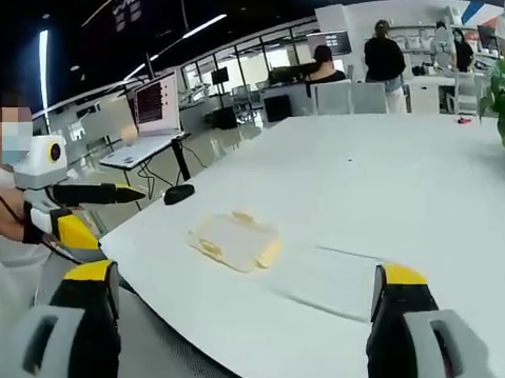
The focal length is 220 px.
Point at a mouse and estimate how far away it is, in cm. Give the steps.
Pixel: (176, 194)
Edge pixels: (163, 200), (192, 186)
Span in pixels = √((192 - 163)² + (200 - 186)²) = 32 px
Physical span ≈ 9.6 cm
Distance = focal length × physical span / span in pixels = 220 × 9.6 / 32 = 66.0 cm
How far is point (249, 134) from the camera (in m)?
4.37
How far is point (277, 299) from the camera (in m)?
0.26
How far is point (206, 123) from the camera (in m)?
5.48
